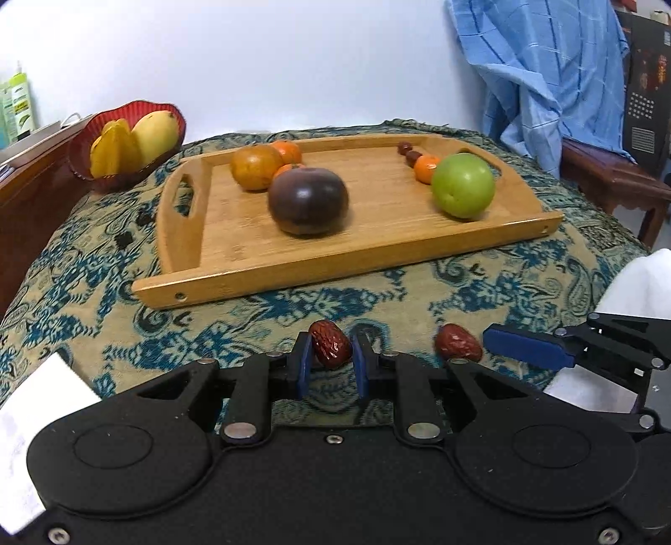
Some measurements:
what's the gap in depth from the surface at (373, 315) to the red bowl seen at (84, 143)
Measure in m. -> ~0.184 metres.
At which pixel can you see the paisley cloth, and how far away, in m? -> (84, 302), 0.201 metres
What's the camera depth reading for the dark purple fruit (m)? -> ~0.222 metres.
Give the pixel coordinates of a brownish-orange fruit. -> (256, 167)
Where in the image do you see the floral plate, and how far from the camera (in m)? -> I can't spot any floral plate.
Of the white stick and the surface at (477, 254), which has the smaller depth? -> I can't find the white stick in this picture.
